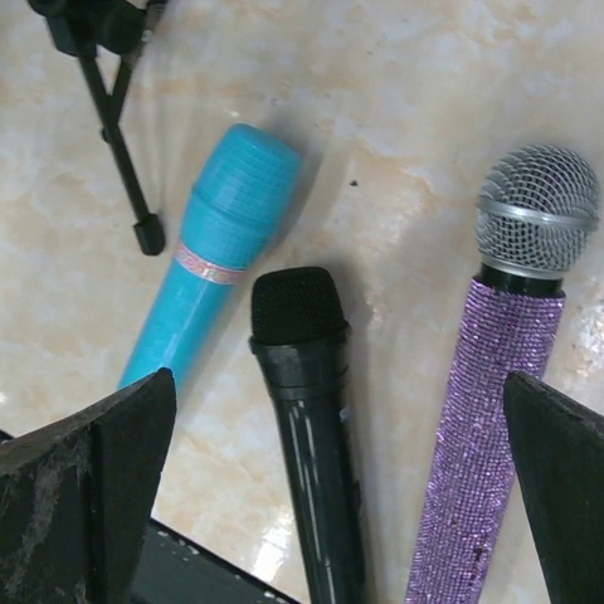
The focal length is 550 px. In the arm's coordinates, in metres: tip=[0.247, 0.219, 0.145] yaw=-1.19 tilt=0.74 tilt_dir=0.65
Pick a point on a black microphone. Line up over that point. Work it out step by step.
Black microphone: pixel (298, 339)
Going straight down, the gripper lands at: (405, 305)
Offset right in the picture ≈ -0.042 m
Offset up in the picture ≈ -0.010 m
Picture right, in the arm's axes = (cos(yaw), sin(yaw)) = (cos(-1.19), sin(-1.19)) = (0.372, -0.928)
Picture up, in the arm's axes = (-sin(yaw), cos(yaw)) = (0.928, 0.372)
Move = offset right × picture right + offset up × picture up = -0.042 × (0.372, -0.928) + (-0.010) × (0.928, 0.372) = (-0.025, 0.035) m
Target = tip + move = (0.247, 0.219) + (-0.025, 0.035) = (0.222, 0.254) m
Length of the move = √((-0.025)² + 0.035²) = 0.043 m
Lined up to begin with (within 0.02 m)? 0.043 ≥ 0.02, so no
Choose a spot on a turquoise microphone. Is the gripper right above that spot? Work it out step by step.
Turquoise microphone: pixel (243, 189)
Going straight down, the gripper lands at: (405, 305)
Offset right in the picture ≈ -0.068 m
Offset up in the picture ≈ 0.056 m
Picture right, in the arm's axes = (cos(yaw), sin(yaw)) = (cos(-1.19), sin(-1.19)) = (0.372, -0.928)
Picture up, in the arm's axes = (-sin(yaw), cos(yaw)) = (0.928, 0.372)
Move = offset right × picture right + offset up × picture up = -0.068 × (0.372, -0.928) + 0.056 × (0.928, 0.372) = (0.027, 0.084) m
Target = tip + move = (0.247, 0.219) + (0.027, 0.084) = (0.274, 0.303) m
Length of the move = √(0.027² + 0.084²) = 0.088 m
Lined up (within 0.02 m)? 0.088 ≥ 0.02, so no
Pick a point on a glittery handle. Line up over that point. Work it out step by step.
Glittery handle: pixel (510, 324)
Going straight down, the gripper lands at: (405, 305)
Offset right in the picture ≈ 0.050 m
Offset up in the picture ≈ 0.001 m
Picture right, in the arm's axes = (cos(yaw), sin(yaw)) = (cos(-1.19), sin(-1.19)) = (0.372, -0.928)
Picture up, in the arm's axes = (-sin(yaw), cos(yaw)) = (0.928, 0.372)
Move = offset right × picture right + offset up × picture up = 0.050 × (0.372, -0.928) + 0.001 × (0.928, 0.372) = (0.020, -0.046) m
Target = tip + move = (0.247, 0.219) + (0.020, -0.046) = (0.267, 0.173) m
Length of the move = √(0.020² + (-0.046)²) = 0.050 m
Lined up to begin with (within 0.02 m)? 0.050 ≥ 0.02, so no
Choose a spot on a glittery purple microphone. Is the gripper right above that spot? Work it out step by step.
Glittery purple microphone: pixel (539, 198)
Going straight down, the gripper lands at: (405, 305)
Offset right in the picture ≈ 0.058 m
Offset up in the picture ≈ 0.052 m
Picture right, in the arm's axes = (cos(yaw), sin(yaw)) = (cos(-1.19), sin(-1.19)) = (0.372, -0.928)
Picture up, in the arm's axes = (-sin(yaw), cos(yaw)) = (0.928, 0.372)
Move = offset right × picture right + offset up × picture up = 0.058 × (0.372, -0.928) + 0.052 × (0.928, 0.372) = (0.070, -0.034) m
Target = tip + move = (0.247, 0.219) + (0.070, -0.034) = (0.317, 0.185) m
Length of the move = √(0.070² + (-0.034)²) = 0.078 m
Lined up (within 0.02 m)? 0.078 ≥ 0.02, so no
